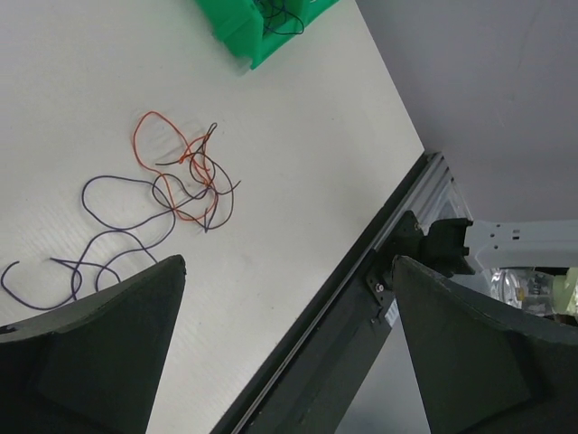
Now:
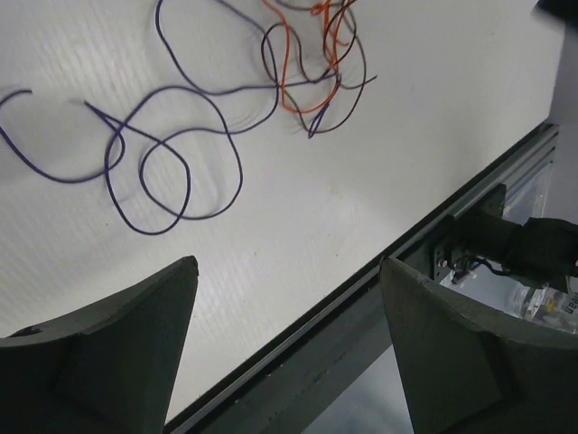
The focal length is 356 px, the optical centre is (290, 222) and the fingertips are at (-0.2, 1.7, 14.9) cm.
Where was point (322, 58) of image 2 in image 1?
[198, 182]
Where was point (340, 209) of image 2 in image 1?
[259, 272]
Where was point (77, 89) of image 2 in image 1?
[46, 253]
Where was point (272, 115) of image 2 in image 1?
[174, 227]
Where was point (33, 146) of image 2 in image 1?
[26, 293]
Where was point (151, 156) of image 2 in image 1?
[100, 277]
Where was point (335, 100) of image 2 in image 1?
[219, 203]
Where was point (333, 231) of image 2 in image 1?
[261, 290]
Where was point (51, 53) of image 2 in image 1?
[27, 239]
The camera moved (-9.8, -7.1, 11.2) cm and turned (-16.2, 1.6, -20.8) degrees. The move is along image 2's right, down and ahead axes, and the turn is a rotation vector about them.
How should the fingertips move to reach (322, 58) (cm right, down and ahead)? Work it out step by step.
Match in image 1: (198, 182)
Lens distortion: small
Without the rotation = (198, 182) rotated by (16.2, -1.6, 20.8) degrees = (220, 39)
Shift in x = 220 - 322 = -102 px
Pixels from centre = 220 - 290 = -70 px
Depth = (focal length * move right - pixels from centre * move ahead) / shift = (356 * (-9.8) - (-70) * 11.2) / (-102) = (-3488.8 - (-784)) / (-102) = -2704.8 / (-102) = 26.5 cm
Right of the camera = (x - centre x) * depth / focal length = (322 - 290) * 26.5 / 356 = 2.4 cm
Down from the camera = (y - centre y) * depth / focal length = (58 - 222) * 26.5 / 356 = -12.2 cm
Offset = (right, down, depth) - fingertips = (2.4, -12.2, 26.5) - (-0.2, 1.7, 14.9) = (2.6, -13.9, 11.6) cm
Between the fingers? no
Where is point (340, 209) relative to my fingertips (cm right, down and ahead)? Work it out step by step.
Match in image 1: (259, 272)
Lens distortion: small
Without the rotation = (259, 272) rotated by (16.2, -1.6, 20.8) degrees = (251, 157)
Shift in x = 251 - 340 = -89 px
Pixels from centre = 251 - 290 = -39 px
Depth = (focal length * move right - pixels from centre * move ahead) / shift = (356 * (-9.8) - (-39) * 11.2) / (-89) = (-3488.8 - (-436.8)) / (-89) = -3052 / (-89) = 34.3 cm
Right of the camera = (x - centre x) * depth / focal length = (340 - 290) * 34.3 / 356 = 4.8 cm
Down from the camera = (y - centre y) * depth / focal length = (209 - 222) * 34.3 / 356 = -1.3 cm
Offset = (right, down, depth) - fingertips = (4.8, -1.3, 34.3) - (-0.2, 1.7, 14.9) = (5.0, -3.0, 19.4) cm
Between the fingers? no
